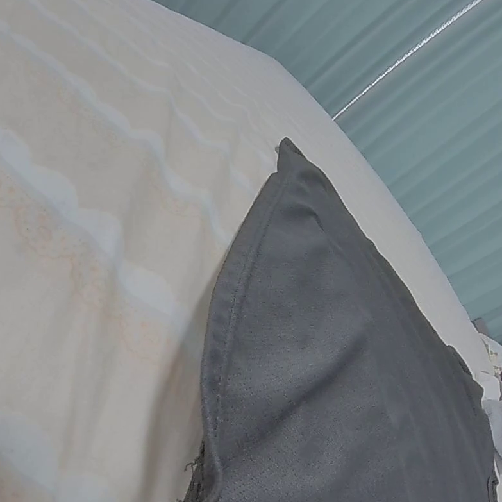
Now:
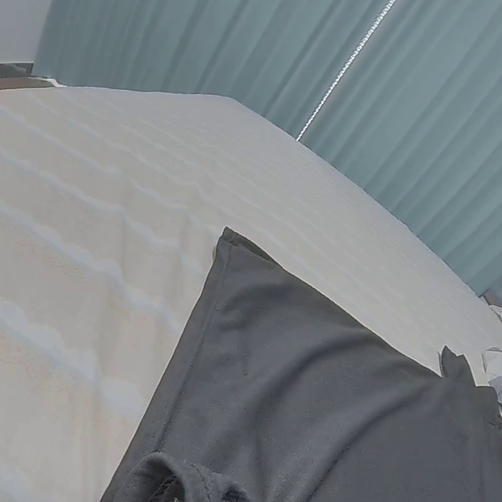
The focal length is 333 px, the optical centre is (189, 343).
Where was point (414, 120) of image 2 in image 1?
[451, 133]
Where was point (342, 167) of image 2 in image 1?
[369, 160]
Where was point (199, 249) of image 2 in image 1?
[247, 167]
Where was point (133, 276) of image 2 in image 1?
[175, 160]
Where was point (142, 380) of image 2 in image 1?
[175, 278]
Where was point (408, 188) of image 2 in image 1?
[430, 199]
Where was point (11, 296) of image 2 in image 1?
[18, 128]
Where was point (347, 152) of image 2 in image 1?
[377, 146]
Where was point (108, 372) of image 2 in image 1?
[132, 253]
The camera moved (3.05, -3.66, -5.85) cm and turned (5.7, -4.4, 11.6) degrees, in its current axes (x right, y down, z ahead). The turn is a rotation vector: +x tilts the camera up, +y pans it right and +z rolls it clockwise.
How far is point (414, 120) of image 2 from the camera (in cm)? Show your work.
Match in image 1: (451, 133)
Lens distortion: too large to triangulate
Depth ≈ 115.7 cm
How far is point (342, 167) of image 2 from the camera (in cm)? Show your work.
Match in image 1: (369, 160)
Lens distortion: too large to triangulate
Depth ≈ 140.3 cm
